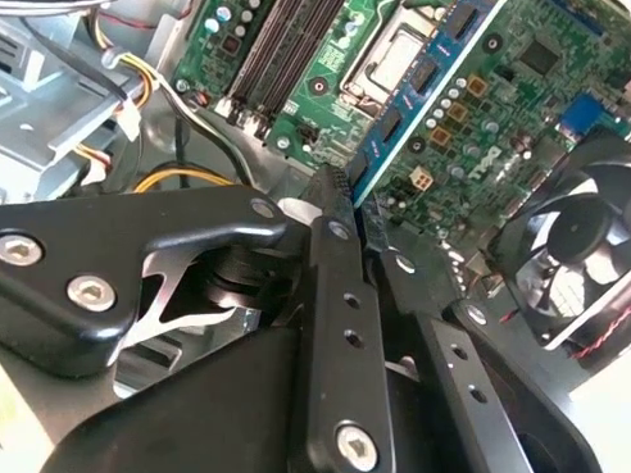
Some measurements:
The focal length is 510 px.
The distance between the lens and the point at column 403, row 13 is 28.9cm.
Measured from the camera, the farther of the point at column 135, row 405 and the point at column 32, row 107 is the point at column 32, row 107.
The picture puts the point at column 384, row 18 at a depth of 29.5cm.
